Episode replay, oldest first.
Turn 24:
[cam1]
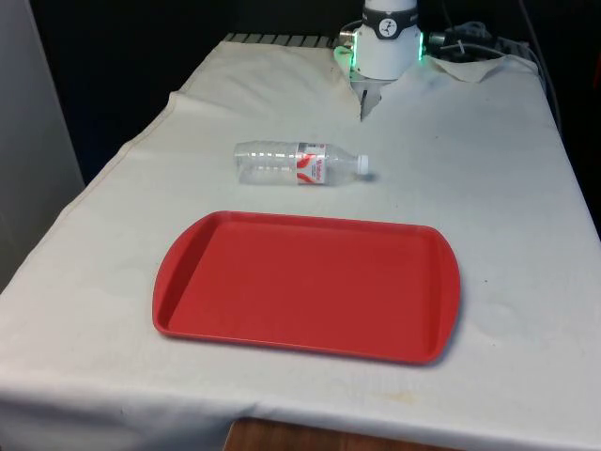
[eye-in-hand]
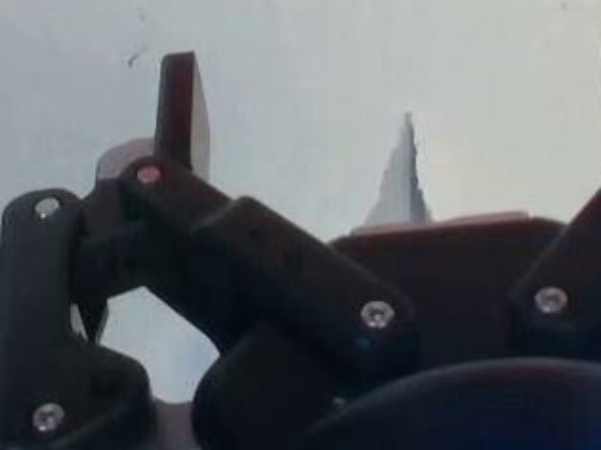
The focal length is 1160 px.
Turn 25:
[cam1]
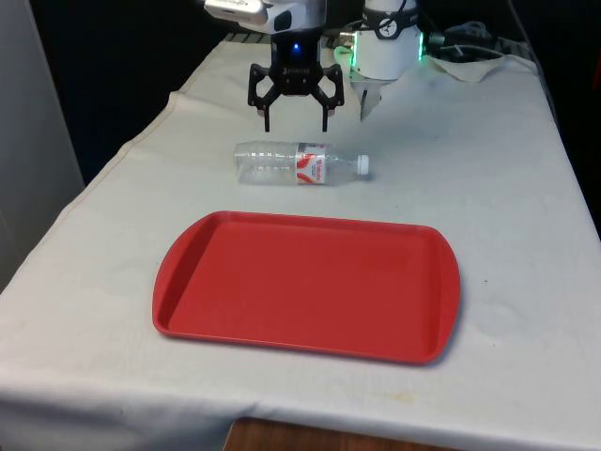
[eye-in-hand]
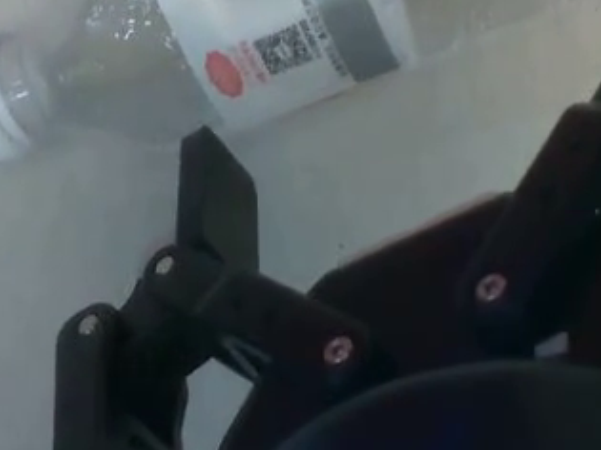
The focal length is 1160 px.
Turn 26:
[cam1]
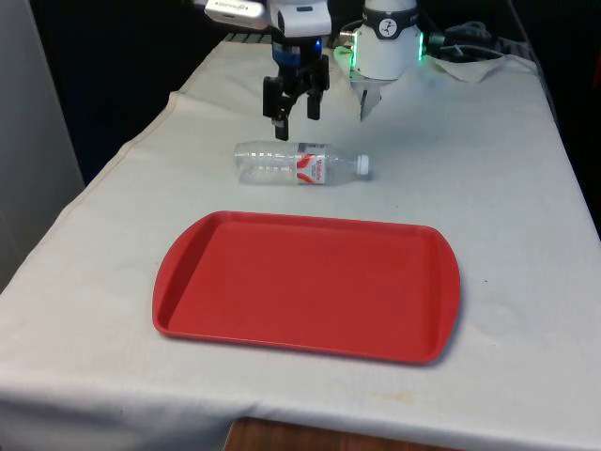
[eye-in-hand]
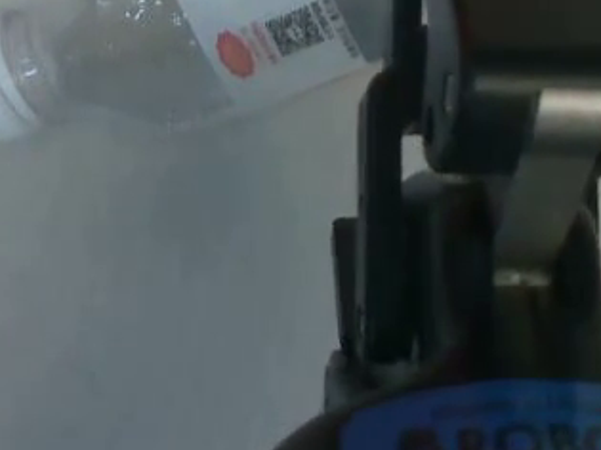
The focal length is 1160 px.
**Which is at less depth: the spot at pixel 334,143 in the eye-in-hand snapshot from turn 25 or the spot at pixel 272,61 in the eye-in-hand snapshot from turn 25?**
The spot at pixel 272,61 in the eye-in-hand snapshot from turn 25

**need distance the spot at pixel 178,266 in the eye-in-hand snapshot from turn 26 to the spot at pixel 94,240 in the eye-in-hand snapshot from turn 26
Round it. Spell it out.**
Three centimetres

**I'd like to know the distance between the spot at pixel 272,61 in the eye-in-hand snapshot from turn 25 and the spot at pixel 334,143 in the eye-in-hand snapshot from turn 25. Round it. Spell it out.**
Nine centimetres

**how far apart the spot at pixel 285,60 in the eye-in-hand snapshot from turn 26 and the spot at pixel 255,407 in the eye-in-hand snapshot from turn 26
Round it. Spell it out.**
Twenty centimetres

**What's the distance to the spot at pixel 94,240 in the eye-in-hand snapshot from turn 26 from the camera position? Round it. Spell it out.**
Thirty-nine centimetres

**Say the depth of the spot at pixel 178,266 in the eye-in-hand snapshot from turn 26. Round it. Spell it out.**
Forty centimetres

